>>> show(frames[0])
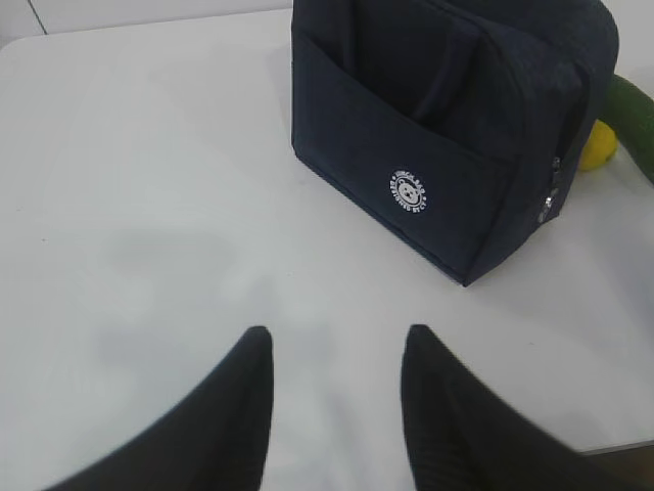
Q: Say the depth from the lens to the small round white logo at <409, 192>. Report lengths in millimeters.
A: 372 mm.
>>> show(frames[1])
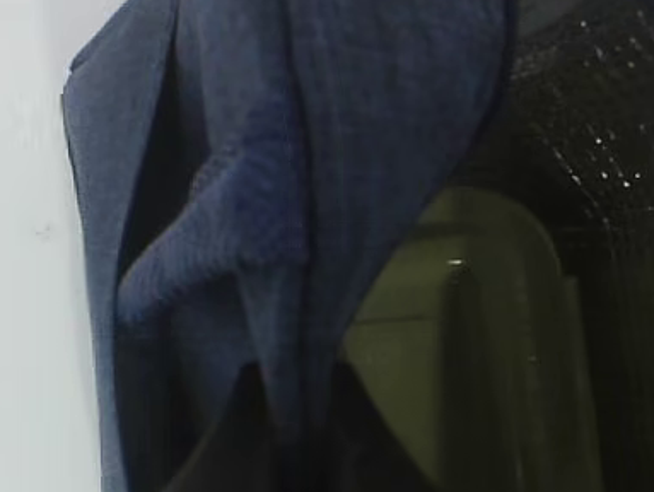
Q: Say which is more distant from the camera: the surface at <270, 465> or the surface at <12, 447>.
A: The surface at <12, 447>, it's more distant.
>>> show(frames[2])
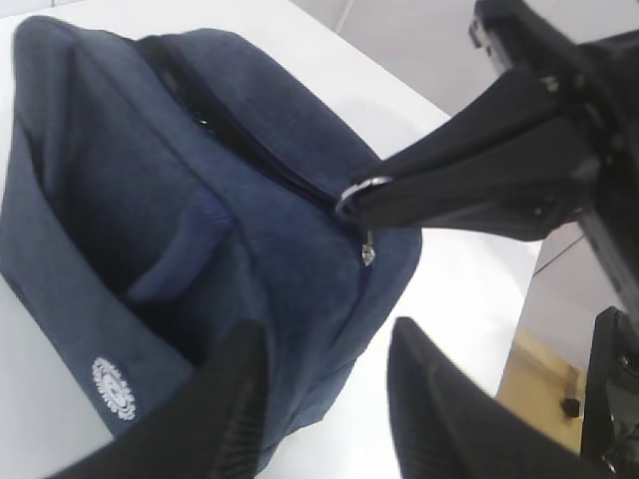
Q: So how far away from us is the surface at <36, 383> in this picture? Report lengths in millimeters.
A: The depth is 296 mm.
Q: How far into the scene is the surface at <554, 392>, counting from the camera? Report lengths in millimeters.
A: The depth is 1404 mm.
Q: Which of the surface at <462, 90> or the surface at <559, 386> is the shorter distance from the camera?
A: That would be the surface at <462, 90>.
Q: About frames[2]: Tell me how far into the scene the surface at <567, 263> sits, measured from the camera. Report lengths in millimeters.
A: It's about 1208 mm away.
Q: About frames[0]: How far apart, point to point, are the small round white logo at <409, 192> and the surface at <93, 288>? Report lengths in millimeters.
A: Best guess: 269 mm.
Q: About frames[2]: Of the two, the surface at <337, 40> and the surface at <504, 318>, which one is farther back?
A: the surface at <337, 40>
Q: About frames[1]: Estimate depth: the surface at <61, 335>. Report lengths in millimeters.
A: I'd estimate 288 mm.
